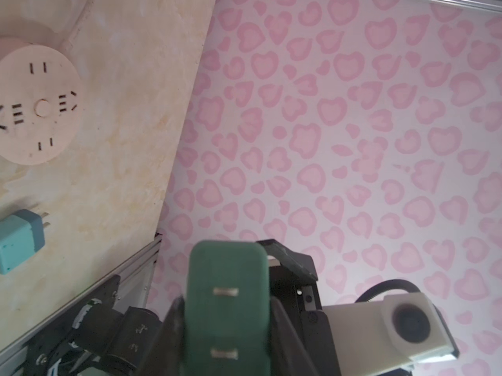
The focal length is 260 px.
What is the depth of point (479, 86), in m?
0.605
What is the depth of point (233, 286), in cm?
8.3
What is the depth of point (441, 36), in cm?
61.3
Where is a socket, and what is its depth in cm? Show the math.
Pixel: (18, 99)
Edge pixels: (0, 156), (34, 44)
Size in the image = sqrt((34 - 0)^2 + (156 - 44)^2) = 117 px
Real size ≈ 9.1 cm
Depth = focal length * real size / size in the image = 260 * 9.1 / 117 = 20.2 cm
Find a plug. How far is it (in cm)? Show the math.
Pixel: (13, 239)
Edge pixels: (4, 219), (28, 258)
Size in the image = sqrt((28 - 4)^2 + (258 - 219)^2) = 46 px
Real size ≈ 4.4 cm
Depth = focal length * real size / size in the image = 260 * 4.4 / 46 = 24.9 cm
